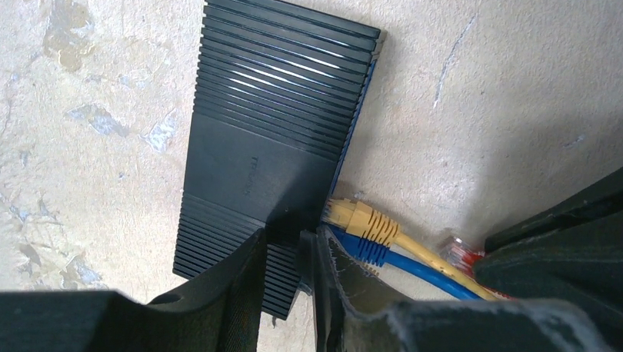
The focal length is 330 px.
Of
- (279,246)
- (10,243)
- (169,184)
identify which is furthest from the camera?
(10,243)

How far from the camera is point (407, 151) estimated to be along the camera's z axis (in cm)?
14.8

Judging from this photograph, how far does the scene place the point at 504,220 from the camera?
14.7 centimetres

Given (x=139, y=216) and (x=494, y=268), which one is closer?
(x=494, y=268)

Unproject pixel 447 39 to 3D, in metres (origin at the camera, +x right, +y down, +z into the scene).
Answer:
(0.053, -0.054, 0.129)

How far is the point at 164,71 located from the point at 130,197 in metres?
0.082

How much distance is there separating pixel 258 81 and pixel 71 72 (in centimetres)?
12.5

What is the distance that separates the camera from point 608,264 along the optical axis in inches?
3.56

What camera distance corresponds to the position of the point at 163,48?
160 mm

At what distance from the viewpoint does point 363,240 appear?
149 millimetres

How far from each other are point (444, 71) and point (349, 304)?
0.105 metres

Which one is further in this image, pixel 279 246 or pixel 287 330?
pixel 287 330

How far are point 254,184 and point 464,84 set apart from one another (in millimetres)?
96

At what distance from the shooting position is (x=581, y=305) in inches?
4.30

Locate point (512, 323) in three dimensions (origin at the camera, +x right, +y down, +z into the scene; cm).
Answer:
(2.0, 1.5, 3.2)

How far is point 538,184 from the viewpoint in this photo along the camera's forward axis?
0.455 feet

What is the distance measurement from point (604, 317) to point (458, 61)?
0.102 meters

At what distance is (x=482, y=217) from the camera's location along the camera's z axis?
0.150 meters

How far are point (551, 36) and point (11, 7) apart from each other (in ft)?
0.835

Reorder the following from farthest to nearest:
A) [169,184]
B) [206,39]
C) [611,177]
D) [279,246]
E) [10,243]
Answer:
[10,243]
[169,184]
[279,246]
[206,39]
[611,177]

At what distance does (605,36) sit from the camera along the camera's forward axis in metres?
0.116

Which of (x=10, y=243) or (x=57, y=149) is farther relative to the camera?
(x=10, y=243)

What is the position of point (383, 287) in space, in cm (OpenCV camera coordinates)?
(1.8, 2.8, 8.4)
